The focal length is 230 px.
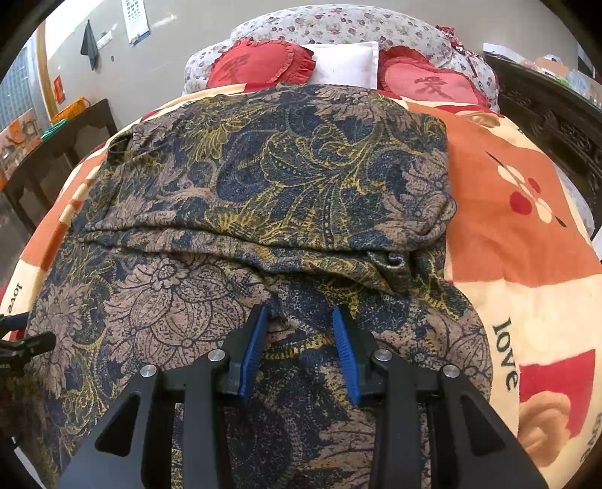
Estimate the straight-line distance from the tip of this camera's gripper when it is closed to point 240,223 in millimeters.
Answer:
72

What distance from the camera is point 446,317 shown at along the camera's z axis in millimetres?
96

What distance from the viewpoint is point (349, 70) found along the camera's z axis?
1.777 ft

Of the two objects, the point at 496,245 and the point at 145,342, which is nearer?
the point at 145,342

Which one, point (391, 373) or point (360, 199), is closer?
point (391, 373)

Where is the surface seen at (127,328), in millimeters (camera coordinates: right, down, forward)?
(-115, 50, 115)

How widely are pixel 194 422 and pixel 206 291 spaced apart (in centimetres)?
9.0

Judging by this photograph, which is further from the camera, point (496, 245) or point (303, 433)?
point (496, 245)

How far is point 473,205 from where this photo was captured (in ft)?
0.541

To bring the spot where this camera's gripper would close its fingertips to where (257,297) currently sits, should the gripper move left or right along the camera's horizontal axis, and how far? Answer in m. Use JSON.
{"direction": "left", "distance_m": 0.025}

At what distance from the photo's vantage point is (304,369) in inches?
3.81

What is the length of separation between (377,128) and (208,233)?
0.510 feet

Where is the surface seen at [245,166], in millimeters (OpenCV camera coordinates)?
(-48, -72, 181)

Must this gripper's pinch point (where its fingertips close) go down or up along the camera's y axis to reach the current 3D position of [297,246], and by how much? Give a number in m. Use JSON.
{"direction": "up", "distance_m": 0.040}

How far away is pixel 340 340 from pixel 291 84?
33.8 centimetres

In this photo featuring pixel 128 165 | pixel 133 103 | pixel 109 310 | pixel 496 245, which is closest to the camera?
pixel 109 310

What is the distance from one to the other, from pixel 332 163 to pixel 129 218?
0.191 m

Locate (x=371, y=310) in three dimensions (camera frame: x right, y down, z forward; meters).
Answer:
(0.037, 0.031, 0.116)

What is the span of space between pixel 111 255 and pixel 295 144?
19.5 centimetres

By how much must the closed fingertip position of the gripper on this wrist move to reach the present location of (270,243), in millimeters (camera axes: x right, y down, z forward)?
(-20, -42, 10)

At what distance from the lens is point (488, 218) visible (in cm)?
16.0

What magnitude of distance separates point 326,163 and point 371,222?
6.0 centimetres

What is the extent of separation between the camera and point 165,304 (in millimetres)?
124

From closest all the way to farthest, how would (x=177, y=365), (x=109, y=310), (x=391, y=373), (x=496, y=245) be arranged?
(x=391, y=373) → (x=177, y=365) → (x=109, y=310) → (x=496, y=245)

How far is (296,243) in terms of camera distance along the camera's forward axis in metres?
0.134

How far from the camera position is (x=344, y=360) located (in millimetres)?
85

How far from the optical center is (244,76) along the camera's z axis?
53.4 cm
